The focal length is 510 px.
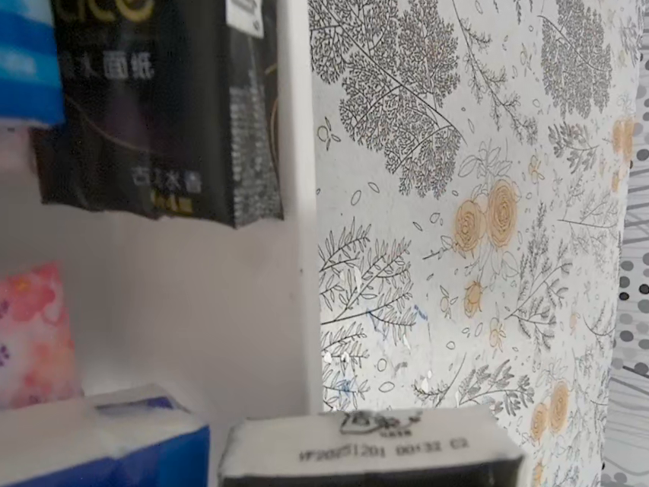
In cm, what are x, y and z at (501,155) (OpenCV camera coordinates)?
(11.4, -5.2, 32.2)

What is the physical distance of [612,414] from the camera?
587 millimetres

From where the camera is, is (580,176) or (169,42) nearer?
(169,42)

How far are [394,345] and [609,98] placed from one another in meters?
0.37

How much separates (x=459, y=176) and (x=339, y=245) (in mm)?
105

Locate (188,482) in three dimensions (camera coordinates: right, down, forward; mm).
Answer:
(-24, 40, 92)

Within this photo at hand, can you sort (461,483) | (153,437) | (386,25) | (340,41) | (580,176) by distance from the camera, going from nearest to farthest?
(461,483) → (153,437) → (340,41) → (386,25) → (580,176)

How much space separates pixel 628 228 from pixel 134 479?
0.65 m

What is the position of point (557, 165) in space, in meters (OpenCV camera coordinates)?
(0.184, -0.057, 0.395)

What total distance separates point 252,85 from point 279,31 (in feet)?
0.04

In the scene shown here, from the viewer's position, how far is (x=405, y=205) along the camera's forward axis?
9.88 inches

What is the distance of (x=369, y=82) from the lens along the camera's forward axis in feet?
0.73

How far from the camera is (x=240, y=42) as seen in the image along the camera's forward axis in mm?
84

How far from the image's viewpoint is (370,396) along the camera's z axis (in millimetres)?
240

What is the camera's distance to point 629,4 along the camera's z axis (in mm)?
506

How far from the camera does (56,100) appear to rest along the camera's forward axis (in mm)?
76

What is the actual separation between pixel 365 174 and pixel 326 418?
0.16 meters

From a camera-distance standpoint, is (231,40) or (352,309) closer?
(231,40)

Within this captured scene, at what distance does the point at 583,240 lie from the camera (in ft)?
1.47

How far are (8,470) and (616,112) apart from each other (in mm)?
555

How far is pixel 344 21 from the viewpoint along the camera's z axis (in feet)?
0.69

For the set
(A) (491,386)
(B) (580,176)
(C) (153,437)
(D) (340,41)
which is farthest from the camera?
(B) (580,176)
